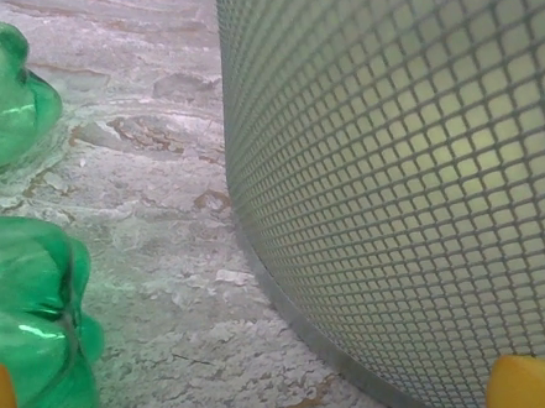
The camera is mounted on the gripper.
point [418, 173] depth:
0.085 meters
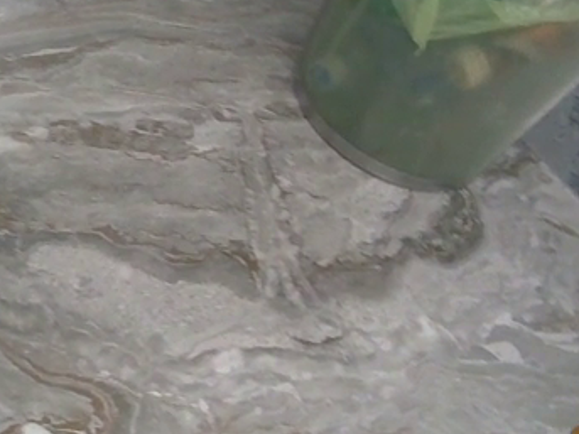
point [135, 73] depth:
0.567 meters
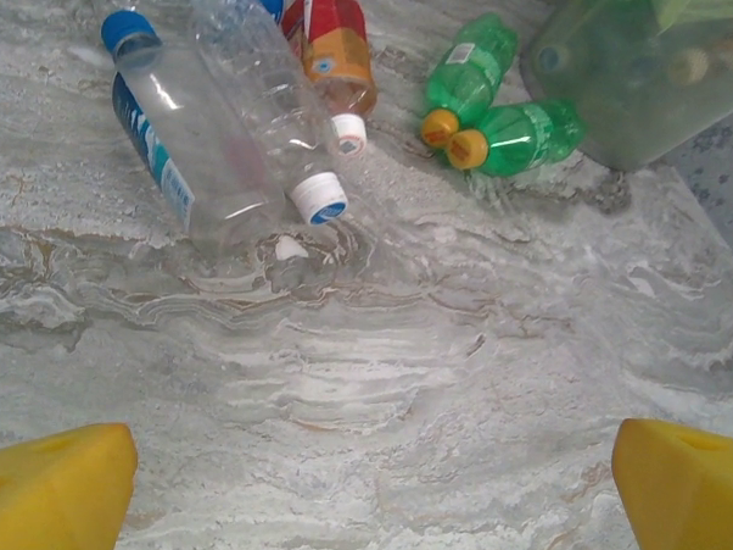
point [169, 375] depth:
0.243 meters
